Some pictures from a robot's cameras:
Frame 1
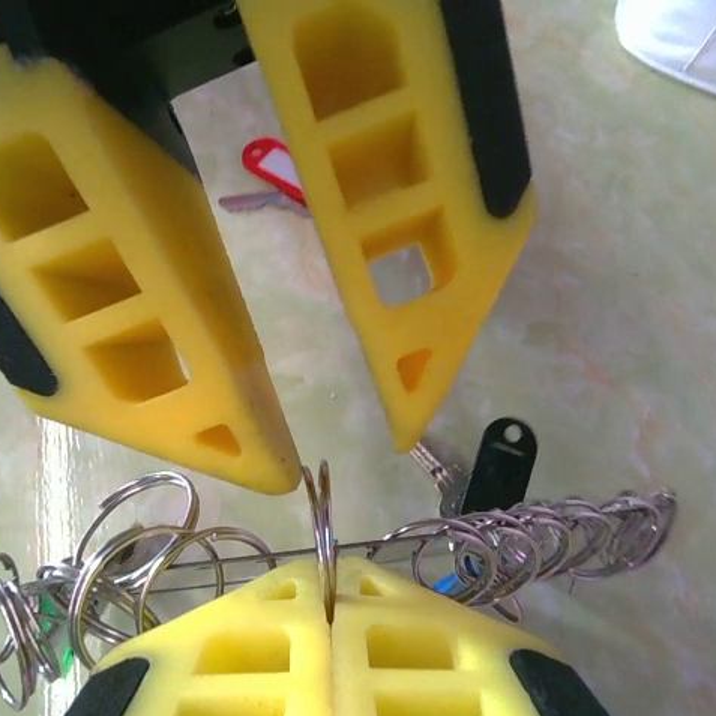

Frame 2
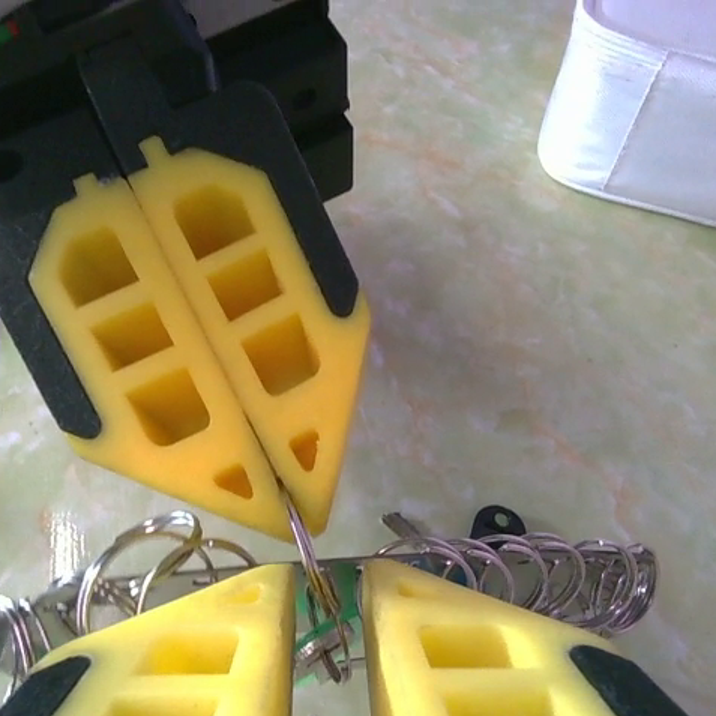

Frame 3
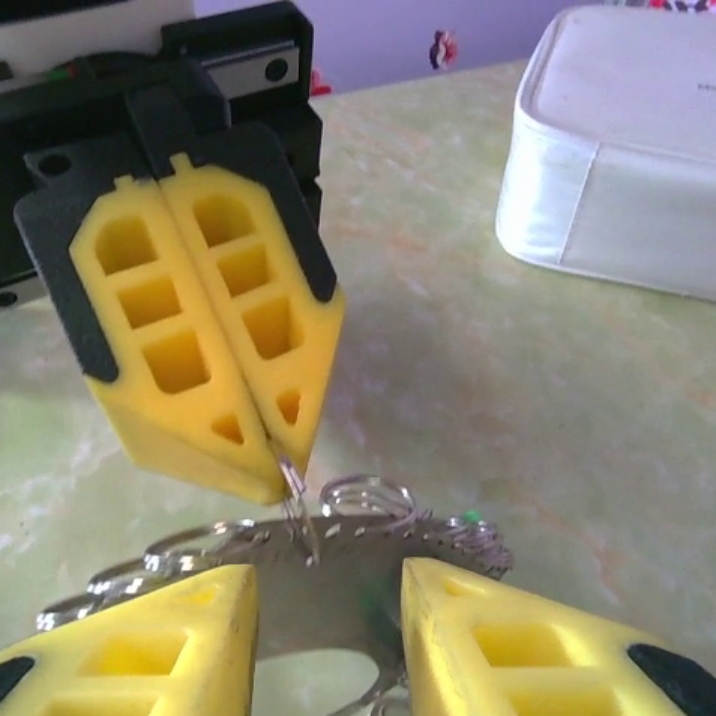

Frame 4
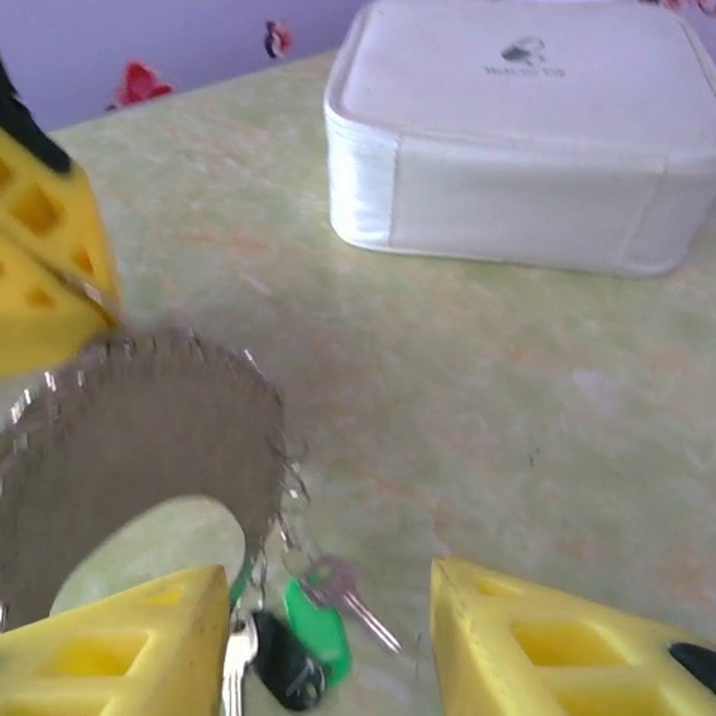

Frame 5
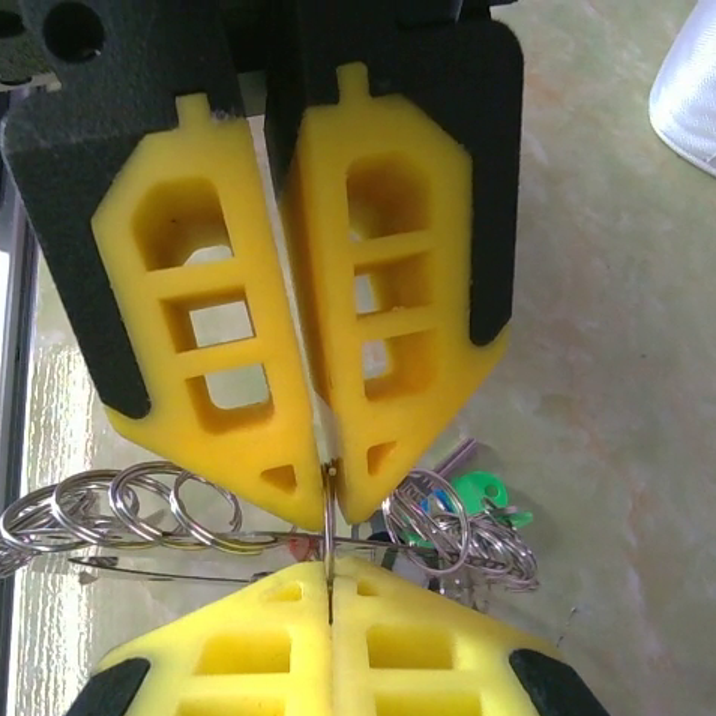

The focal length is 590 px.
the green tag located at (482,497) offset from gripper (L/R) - Right by 6.9cm
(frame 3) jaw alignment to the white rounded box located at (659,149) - Right by 18.8cm / up by 4.4cm
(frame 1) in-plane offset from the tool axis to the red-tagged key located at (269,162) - Left by 2.5cm / up by 4.1cm
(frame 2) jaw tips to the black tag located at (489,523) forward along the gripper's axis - 12.4cm
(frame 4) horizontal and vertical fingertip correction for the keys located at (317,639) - Left by 0.2cm / down by 13.4cm
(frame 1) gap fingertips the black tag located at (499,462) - 14.7cm
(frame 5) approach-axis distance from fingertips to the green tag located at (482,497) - 13.5cm
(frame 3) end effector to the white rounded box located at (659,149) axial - 27.2cm
